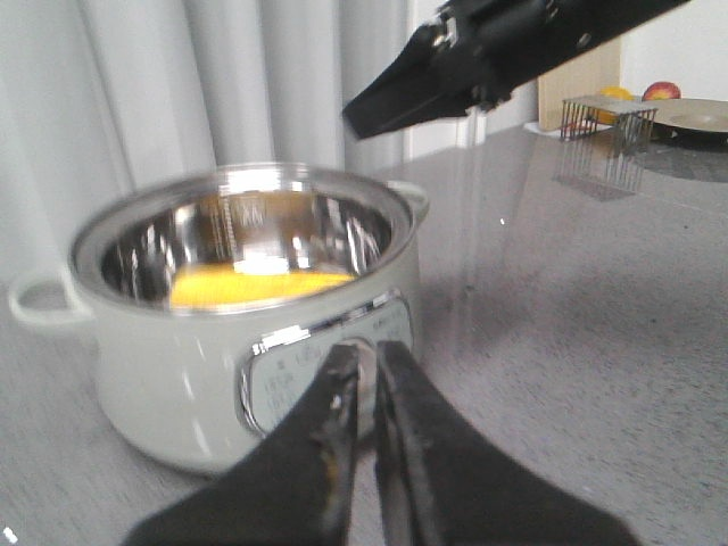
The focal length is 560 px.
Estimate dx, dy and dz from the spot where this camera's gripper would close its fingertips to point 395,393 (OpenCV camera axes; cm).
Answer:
(0.5, -1.0, -2.7)

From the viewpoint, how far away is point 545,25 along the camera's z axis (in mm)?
279

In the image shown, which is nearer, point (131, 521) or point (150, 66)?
point (131, 521)

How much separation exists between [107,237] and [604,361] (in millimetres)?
407

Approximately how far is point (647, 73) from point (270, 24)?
814 mm

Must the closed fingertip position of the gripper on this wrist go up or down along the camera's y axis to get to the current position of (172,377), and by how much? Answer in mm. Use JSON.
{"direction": "down", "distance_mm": 39}

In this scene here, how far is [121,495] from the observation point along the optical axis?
36.9cm

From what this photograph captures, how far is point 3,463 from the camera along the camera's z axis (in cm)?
39.5

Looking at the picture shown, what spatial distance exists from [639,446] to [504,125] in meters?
0.79

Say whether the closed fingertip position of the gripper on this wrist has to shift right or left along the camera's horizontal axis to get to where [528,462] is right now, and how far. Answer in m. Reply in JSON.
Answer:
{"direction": "right", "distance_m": 0.111}

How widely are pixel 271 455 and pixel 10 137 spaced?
613 mm

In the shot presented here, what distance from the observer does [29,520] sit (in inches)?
13.90

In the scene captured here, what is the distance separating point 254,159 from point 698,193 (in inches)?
24.41

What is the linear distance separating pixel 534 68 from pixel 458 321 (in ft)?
0.95

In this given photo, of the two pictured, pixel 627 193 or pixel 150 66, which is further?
pixel 627 193

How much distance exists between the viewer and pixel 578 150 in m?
0.98

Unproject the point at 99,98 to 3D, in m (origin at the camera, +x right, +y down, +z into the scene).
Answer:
(-0.284, -0.163, 0.607)

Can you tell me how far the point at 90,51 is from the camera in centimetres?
59.2

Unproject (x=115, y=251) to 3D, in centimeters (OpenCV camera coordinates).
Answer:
(-18.0, 0.1, 40.7)

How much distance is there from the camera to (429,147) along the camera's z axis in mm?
943

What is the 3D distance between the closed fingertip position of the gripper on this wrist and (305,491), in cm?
5.6

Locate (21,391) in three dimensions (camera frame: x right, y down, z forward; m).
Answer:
(-0.281, 0.116, 0.463)

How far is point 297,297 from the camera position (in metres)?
0.31

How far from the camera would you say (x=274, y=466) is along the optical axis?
0.07 m

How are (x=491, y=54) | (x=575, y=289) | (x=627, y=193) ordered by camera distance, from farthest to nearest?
(x=627, y=193) > (x=575, y=289) > (x=491, y=54)

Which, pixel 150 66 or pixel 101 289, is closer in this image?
pixel 101 289

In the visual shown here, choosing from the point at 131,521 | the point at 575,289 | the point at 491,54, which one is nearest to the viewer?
the point at 491,54
